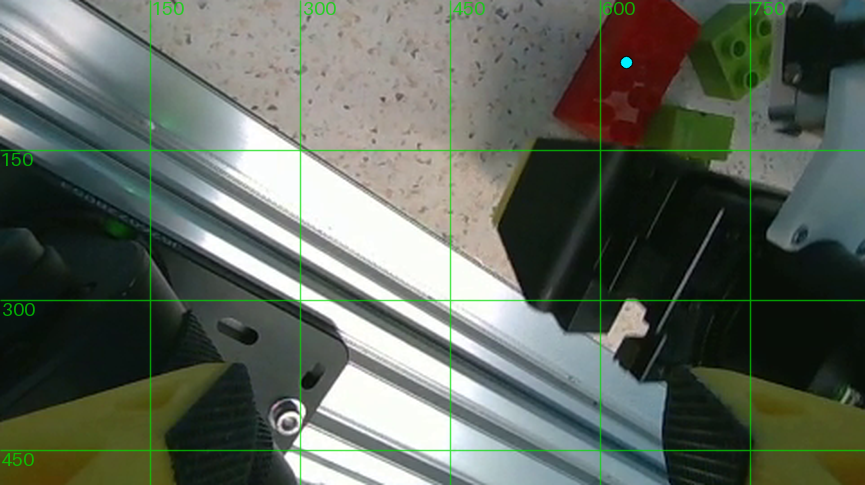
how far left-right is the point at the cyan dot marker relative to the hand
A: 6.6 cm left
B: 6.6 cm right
B
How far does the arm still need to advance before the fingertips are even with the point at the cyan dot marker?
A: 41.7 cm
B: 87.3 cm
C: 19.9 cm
C
